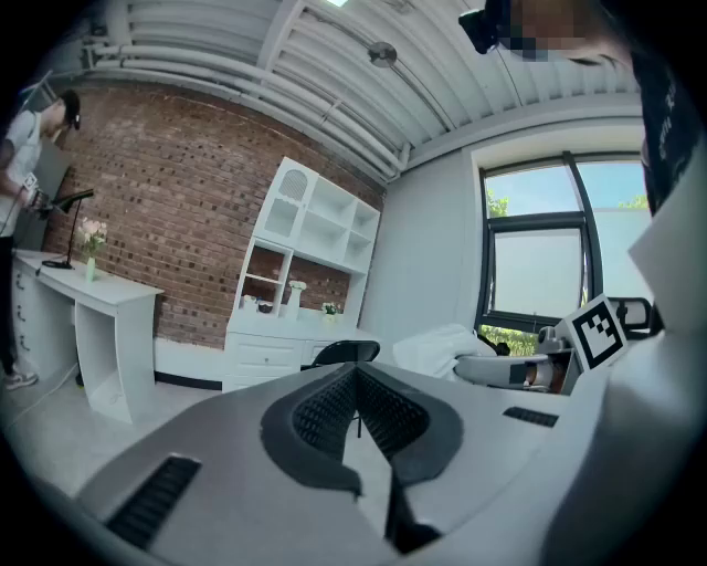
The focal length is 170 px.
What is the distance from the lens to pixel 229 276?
113.5 cm

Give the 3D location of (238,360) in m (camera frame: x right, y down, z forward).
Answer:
(-0.544, 0.372, 0.654)

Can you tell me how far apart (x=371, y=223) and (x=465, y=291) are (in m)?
1.052

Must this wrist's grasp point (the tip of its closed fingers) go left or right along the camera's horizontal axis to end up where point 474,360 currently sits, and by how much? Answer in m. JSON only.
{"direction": "right", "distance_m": 0.125}

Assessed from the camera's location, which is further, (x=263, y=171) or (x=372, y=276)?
(x=372, y=276)

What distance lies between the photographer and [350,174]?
1.735m

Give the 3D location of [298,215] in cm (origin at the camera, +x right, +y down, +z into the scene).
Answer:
(-39.2, -48.5, 112.2)

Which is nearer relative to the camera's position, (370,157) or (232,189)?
(232,189)

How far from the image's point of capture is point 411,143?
5.201 ft

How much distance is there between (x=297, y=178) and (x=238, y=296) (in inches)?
36.91

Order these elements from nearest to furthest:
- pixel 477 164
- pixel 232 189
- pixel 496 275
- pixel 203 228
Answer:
pixel 203 228
pixel 232 189
pixel 496 275
pixel 477 164

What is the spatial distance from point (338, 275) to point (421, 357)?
61.99 inches

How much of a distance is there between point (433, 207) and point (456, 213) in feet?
0.861

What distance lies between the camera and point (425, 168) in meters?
1.591

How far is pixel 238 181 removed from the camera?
109.3cm

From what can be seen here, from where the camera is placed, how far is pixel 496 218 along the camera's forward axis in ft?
3.914

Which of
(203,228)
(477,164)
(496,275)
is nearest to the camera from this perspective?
(203,228)

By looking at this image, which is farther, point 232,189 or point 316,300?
point 316,300

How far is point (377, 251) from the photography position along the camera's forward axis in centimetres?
189.3

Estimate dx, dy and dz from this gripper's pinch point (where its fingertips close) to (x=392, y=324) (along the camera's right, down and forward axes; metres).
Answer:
(0.359, 0.342, 1.401)

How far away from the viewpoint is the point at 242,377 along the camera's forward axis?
2.173 ft

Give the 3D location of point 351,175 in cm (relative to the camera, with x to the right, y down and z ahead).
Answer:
(-1.8, -124.6, 174.6)

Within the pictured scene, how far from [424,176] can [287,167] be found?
4.683 feet

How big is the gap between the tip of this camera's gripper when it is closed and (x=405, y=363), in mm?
112

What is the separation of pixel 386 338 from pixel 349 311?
0.441 meters

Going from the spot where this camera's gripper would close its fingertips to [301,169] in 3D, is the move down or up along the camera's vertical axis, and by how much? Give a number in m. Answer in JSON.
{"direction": "up", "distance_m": 0.908}

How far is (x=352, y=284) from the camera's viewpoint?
1.662m
